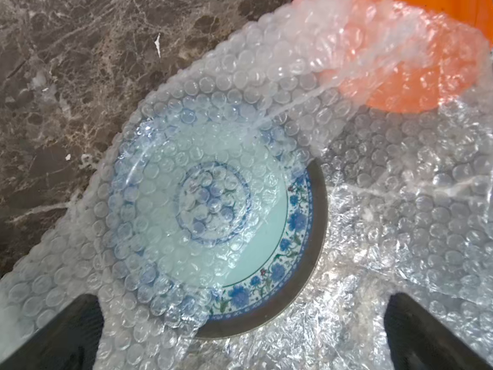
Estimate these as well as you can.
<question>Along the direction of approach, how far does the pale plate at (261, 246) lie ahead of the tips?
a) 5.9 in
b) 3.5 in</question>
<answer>b</answer>
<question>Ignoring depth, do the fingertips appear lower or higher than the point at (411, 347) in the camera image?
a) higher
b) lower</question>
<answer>a</answer>
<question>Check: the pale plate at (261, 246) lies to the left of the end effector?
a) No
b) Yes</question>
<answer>a</answer>
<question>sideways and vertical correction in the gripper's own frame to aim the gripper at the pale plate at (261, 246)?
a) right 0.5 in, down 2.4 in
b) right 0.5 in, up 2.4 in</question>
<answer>a</answer>
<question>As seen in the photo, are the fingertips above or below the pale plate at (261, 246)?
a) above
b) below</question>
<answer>b</answer>
